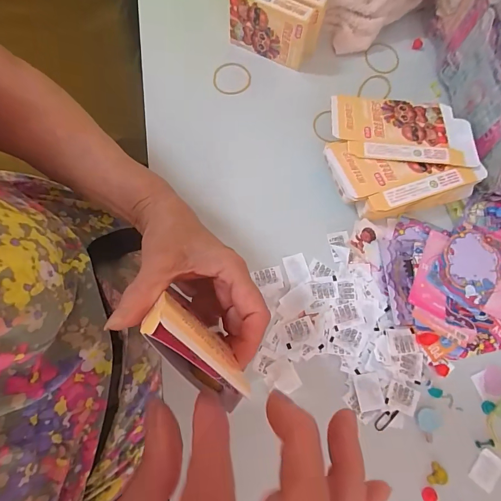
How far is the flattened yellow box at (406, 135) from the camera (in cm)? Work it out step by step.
Opposite edges: (331, 125), (473, 137)
Real span ~ 15.0 cm
Span in the image = sqrt((473 - 331)**2 + (137 - 125)**2) = 143 px
Focal length ~ 330 px
Distance = focal length * real span / span in the image = 330 * 15.0 / 143 = 34.6 cm
